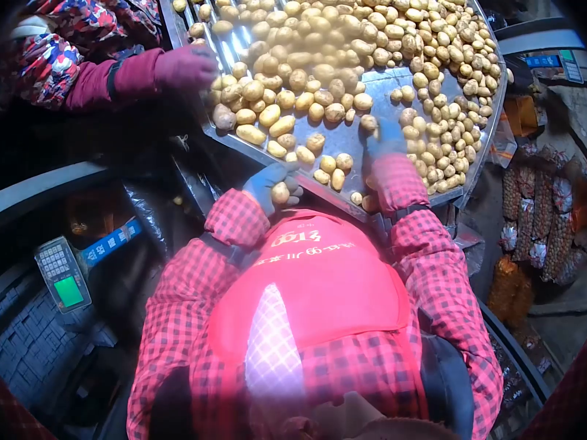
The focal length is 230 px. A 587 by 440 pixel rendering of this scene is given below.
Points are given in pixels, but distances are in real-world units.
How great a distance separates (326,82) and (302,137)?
0.150 meters

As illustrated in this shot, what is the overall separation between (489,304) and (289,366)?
2002 millimetres

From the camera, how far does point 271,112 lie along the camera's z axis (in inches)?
18.24

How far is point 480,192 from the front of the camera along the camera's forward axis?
3.859ft

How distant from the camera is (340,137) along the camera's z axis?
526mm

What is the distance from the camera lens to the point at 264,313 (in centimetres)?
17.2

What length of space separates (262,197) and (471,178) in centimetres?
60.7

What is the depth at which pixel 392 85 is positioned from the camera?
0.462m

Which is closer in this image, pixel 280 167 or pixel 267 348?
pixel 267 348

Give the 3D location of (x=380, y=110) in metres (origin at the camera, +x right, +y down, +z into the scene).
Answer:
(0.221, -0.277, 0.491)

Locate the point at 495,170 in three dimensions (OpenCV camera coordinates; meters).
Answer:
(1.383, -0.347, 1.046)

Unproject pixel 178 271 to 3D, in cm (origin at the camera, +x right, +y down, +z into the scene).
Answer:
(-18.9, 8.4, 32.8)

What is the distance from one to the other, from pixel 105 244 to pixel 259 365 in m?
0.862

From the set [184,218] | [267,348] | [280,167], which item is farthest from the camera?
[184,218]

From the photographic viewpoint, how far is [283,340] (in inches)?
5.97

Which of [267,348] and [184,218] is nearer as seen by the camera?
[267,348]

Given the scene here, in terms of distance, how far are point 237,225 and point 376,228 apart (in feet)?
0.988

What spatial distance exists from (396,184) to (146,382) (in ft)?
1.661

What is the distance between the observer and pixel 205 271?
33.9 centimetres

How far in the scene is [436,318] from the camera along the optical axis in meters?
0.215

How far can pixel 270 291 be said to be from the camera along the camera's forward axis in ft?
0.636

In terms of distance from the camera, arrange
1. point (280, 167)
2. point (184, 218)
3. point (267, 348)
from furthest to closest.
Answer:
point (184, 218)
point (280, 167)
point (267, 348)
